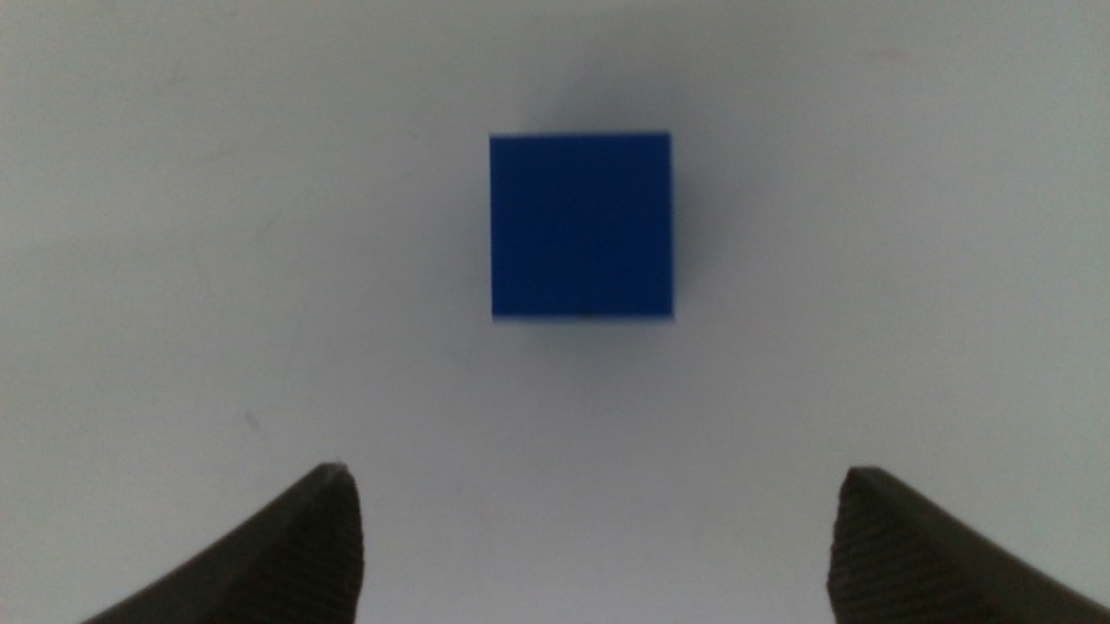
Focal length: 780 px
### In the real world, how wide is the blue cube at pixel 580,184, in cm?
5.0

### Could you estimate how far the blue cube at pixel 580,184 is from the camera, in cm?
21.8

